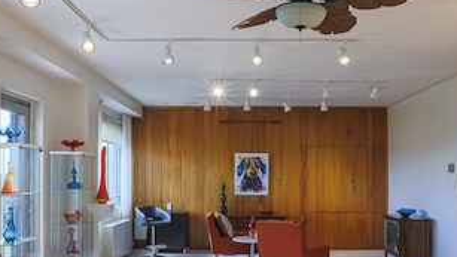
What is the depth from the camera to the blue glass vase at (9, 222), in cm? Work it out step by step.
Opposite edges: (9, 200), (9, 244)
True span across the line of sight ≈ 38.4 cm
Span in pixels = 244 - 200 = 44 px
Focal length ≈ 450 px
Distance = focal length × true span / span in pixels = 450 × 38.4 / 44 = 392.7 cm
